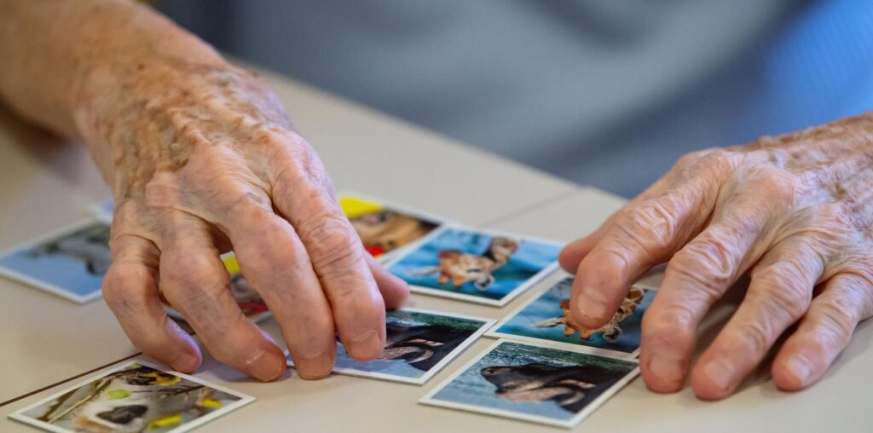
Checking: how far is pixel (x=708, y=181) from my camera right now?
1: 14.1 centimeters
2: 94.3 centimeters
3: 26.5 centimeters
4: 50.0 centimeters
4

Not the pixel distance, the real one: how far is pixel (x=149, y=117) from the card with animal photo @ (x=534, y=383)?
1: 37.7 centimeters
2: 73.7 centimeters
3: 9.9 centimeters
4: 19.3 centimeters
4

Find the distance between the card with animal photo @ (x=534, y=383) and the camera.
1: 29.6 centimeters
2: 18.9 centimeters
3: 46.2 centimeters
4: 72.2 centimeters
3

